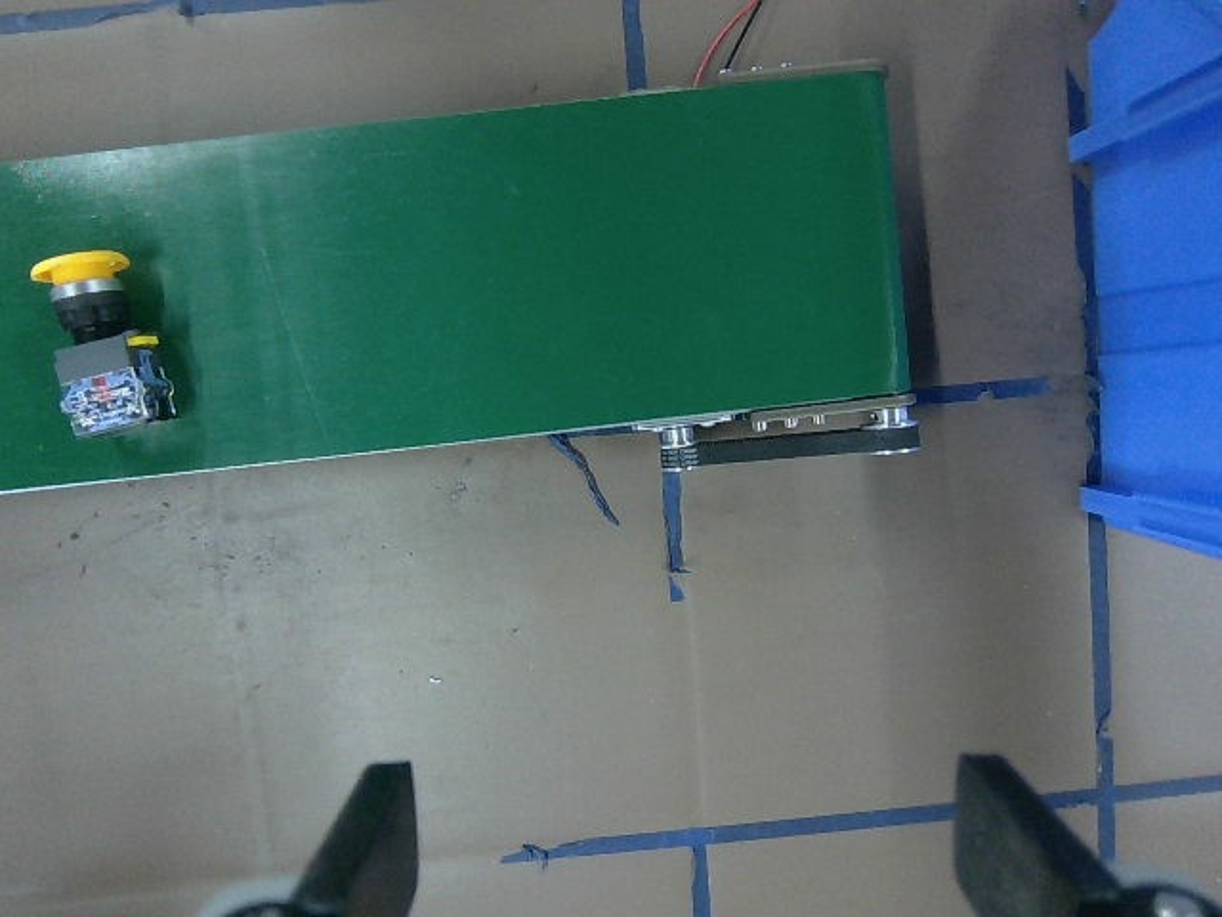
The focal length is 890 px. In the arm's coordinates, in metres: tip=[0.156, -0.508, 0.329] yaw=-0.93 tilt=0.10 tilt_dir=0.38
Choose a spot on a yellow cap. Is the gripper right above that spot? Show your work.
Yellow cap: pixel (83, 266)
Where the gripper would land: (623, 554)
Error right in the image ~ -0.242 m
Error up in the image ~ 0.144 m
Image right, in the arm's axes = (cos(yaw), sin(yaw)) = (cos(-0.93), sin(-0.93)) = (0.598, -0.802)
Image up, in the arm's axes = (-sin(yaw), cos(yaw)) = (0.802, 0.598)
Move = error right * image right + error up * image up = -0.242 * (0.598, -0.802) + 0.144 * (0.802, 0.598) = (-0.029, 0.280) m
Goal = tip + move = (0.156, -0.508) + (-0.029, 0.280) = (0.127, -0.228) m
Length of the move = sqrt((-0.029)**2 + 0.280**2) = 0.281 m
Lined up (within 0.02 m)? 0.281 >= 0.02, so no
